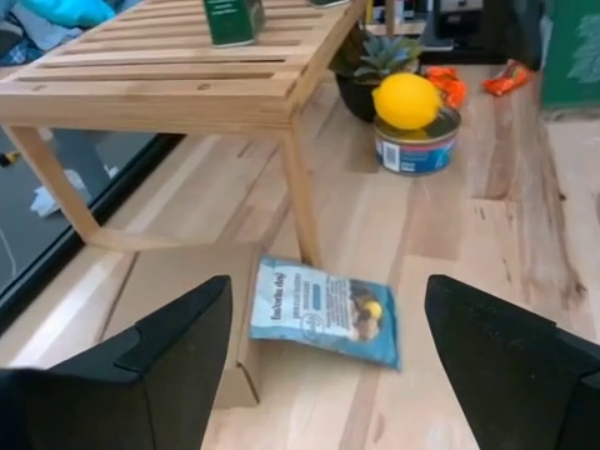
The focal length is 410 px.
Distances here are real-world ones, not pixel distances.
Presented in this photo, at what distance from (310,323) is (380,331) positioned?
2.05 inches

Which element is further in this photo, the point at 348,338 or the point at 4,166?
the point at 4,166

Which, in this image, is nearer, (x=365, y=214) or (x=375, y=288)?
(x=375, y=288)

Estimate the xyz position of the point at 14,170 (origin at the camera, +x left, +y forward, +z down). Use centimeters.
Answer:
(160.4, 220.5, -30.5)

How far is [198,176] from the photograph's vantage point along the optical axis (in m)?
0.496

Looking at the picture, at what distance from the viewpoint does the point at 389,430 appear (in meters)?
0.246

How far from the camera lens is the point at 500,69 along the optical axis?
581 millimetres

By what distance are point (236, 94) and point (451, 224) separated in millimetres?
236

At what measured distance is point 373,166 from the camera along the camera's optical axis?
1.492ft

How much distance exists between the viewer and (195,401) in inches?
3.13

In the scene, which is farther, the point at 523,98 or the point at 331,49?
the point at 523,98

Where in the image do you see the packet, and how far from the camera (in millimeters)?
(328, 310), 269 millimeters

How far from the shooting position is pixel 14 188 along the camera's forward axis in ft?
6.761

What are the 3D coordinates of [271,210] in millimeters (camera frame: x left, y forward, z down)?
(30, 424, -15)

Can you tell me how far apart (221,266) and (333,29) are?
19.1cm

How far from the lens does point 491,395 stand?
3.19 inches

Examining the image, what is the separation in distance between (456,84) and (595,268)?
29.7cm

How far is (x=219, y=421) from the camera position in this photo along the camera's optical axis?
26.2 centimetres
